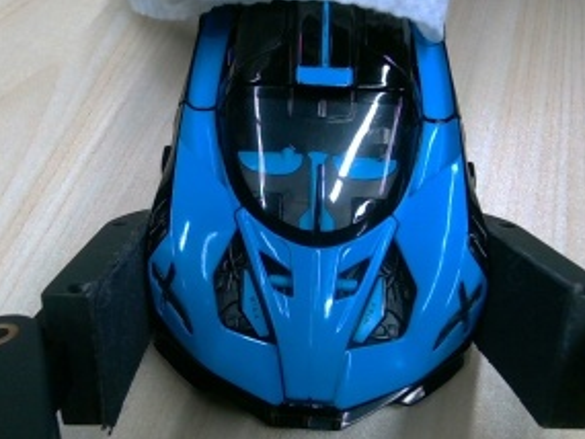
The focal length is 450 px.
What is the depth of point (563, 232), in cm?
11.1
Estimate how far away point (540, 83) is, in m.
0.132
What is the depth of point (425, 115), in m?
0.084
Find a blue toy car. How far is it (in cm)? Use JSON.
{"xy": [317, 257], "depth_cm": 7.5}
